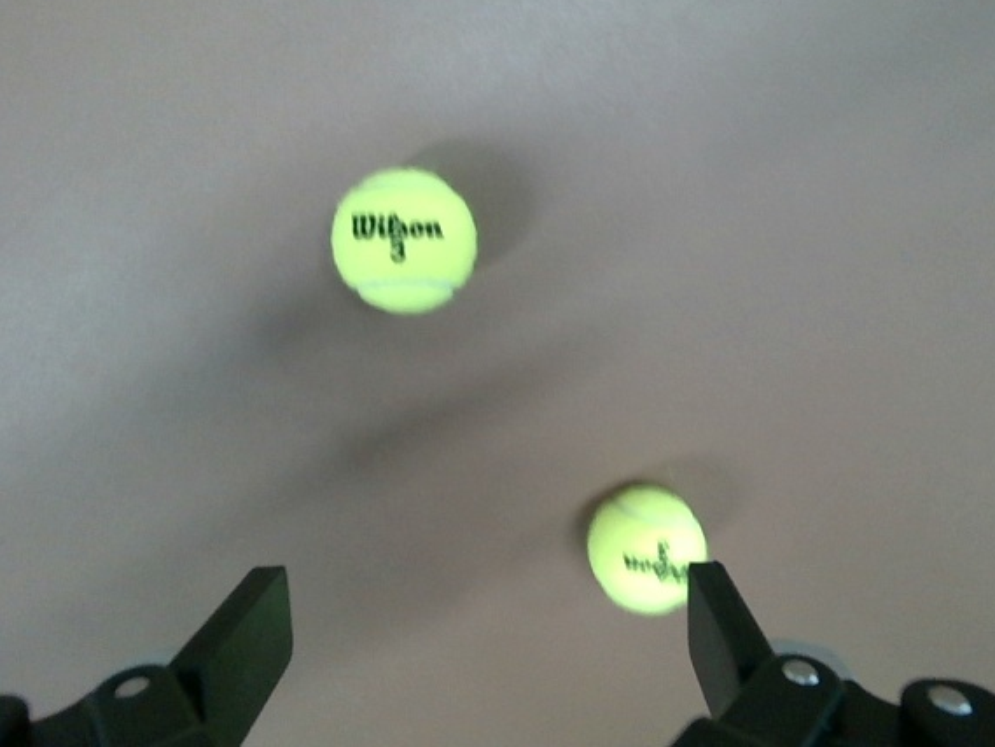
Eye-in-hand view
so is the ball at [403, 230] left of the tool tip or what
Yep
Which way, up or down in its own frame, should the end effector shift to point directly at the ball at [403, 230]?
Up
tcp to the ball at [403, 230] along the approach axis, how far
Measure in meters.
0.152 m
